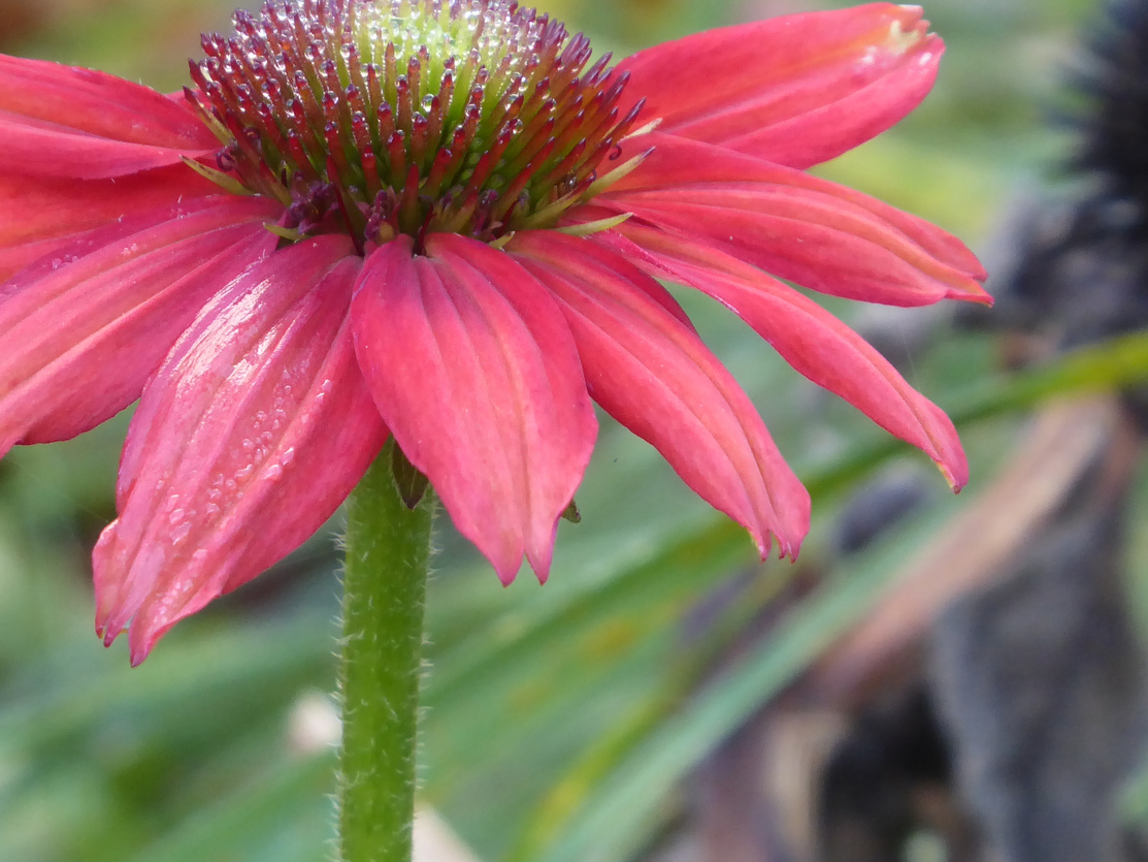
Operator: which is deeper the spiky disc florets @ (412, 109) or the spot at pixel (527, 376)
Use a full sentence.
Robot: Between the spiky disc florets @ (412, 109) and the spot at pixel (527, 376), the greater distance from the camera belongs to the spiky disc florets @ (412, 109).
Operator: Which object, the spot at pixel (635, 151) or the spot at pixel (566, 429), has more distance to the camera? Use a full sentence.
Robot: Comparing the spot at pixel (566, 429) and the spot at pixel (635, 151), the more distant object is the spot at pixel (635, 151).
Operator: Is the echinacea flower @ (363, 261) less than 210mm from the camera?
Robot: yes
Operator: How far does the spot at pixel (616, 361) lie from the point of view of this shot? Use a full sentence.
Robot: Relative to the camera, the spot at pixel (616, 361) sits at a depth of 155mm.
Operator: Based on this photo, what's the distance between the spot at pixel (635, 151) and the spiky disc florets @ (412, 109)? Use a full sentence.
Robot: From the spot at pixel (635, 151) to the spiky disc florets @ (412, 109) it is 17mm.
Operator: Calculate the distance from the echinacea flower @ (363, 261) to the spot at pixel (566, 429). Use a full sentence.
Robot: The straight-line distance between the echinacea flower @ (363, 261) and the spot at pixel (566, 429) is 27mm.
